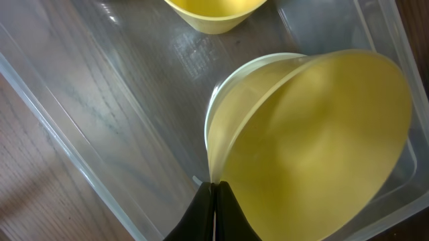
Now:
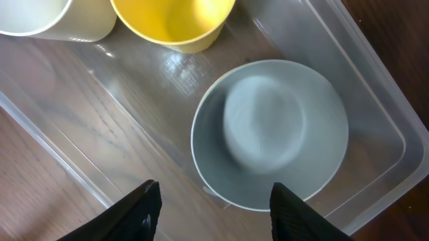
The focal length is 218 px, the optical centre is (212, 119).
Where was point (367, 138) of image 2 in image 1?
hidden
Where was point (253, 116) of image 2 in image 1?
hidden
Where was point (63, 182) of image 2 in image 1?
[51, 160]
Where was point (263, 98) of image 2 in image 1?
hidden
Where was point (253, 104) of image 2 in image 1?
hidden
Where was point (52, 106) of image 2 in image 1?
[51, 76]
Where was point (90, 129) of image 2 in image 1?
[90, 109]
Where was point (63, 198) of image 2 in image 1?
[48, 177]
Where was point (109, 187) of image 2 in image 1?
[101, 173]
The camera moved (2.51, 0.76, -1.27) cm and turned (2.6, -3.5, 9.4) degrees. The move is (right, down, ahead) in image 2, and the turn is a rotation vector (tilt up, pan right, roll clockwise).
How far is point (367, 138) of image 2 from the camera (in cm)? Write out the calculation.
Match in image 1: hidden, so can't triangulate
Estimated depth ≈ 23.5 cm
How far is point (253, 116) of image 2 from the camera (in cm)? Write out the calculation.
Match in image 1: hidden, so can't triangulate
Estimated depth ≈ 22.9 cm
